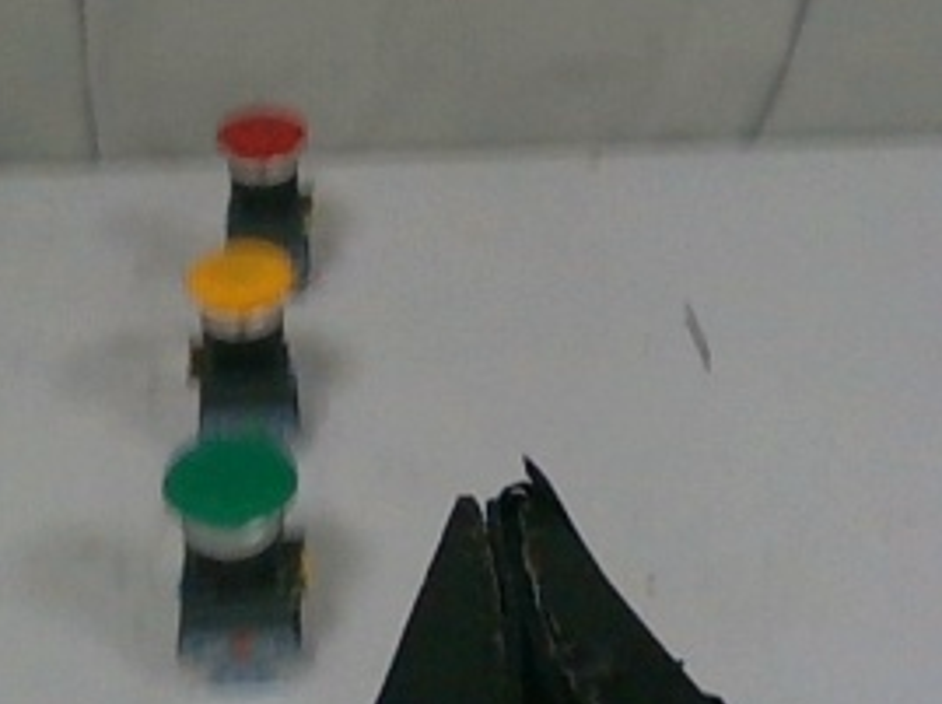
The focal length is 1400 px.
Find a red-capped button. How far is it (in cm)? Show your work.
Location: (253, 138)
Opposite edges: (218, 134), (306, 134)
Size in the image = 306 − 218 = 88 px
Actual size ≈ 3.6 cm
Distance = focal length × actual size / size in the image = 1400 × 3.6 / 88 = 57.3 cm
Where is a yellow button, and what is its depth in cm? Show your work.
Location: (246, 278)
Opposite edges: (187, 278), (292, 278)
Size in the image = 292 − 187 = 105 px
Actual size ≈ 3.6 cm
Distance = focal length × actual size / size in the image = 1400 × 3.6 / 105 = 48.0 cm
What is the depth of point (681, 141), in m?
0.702
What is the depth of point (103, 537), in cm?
47.7
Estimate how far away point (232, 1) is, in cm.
64.4
